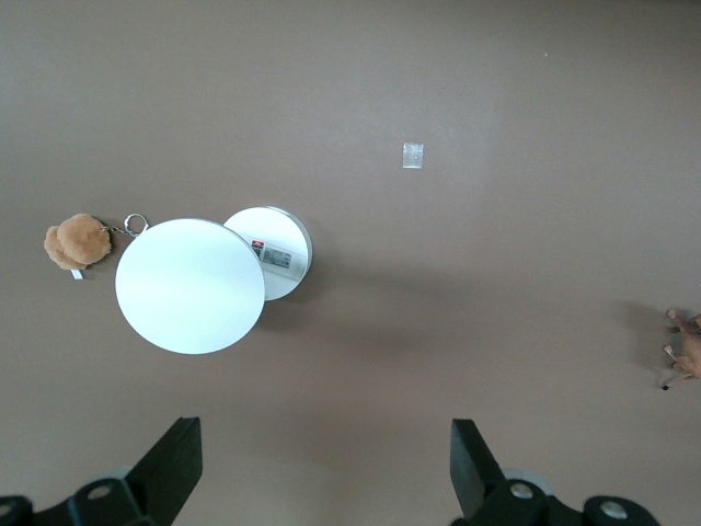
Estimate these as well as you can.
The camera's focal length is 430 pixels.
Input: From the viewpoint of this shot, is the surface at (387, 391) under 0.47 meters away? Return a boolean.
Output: false
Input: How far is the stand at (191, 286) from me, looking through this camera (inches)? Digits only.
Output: 13.7
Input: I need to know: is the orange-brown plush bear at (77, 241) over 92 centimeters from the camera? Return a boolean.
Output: false
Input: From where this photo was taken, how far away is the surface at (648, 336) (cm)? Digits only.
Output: 56.4
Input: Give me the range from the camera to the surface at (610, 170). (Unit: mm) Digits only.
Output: 525
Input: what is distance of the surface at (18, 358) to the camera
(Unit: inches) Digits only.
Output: 23.7
